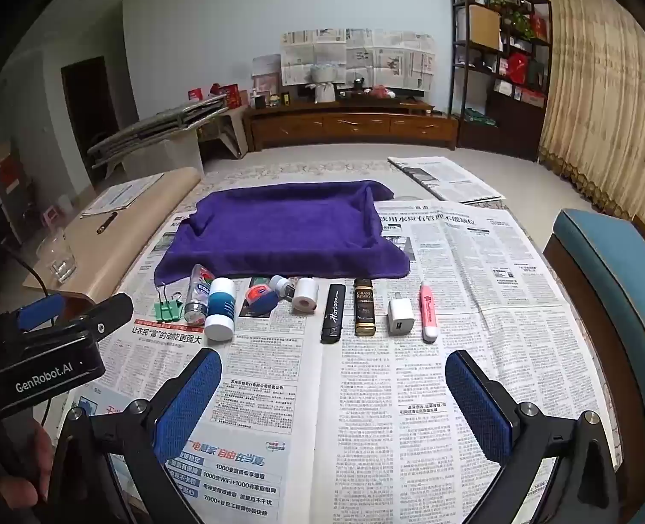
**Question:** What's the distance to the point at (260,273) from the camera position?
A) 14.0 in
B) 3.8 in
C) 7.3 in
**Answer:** A

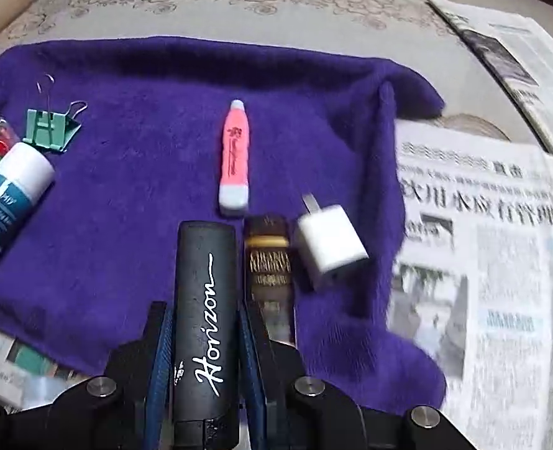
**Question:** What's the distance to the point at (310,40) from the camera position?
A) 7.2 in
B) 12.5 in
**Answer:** B

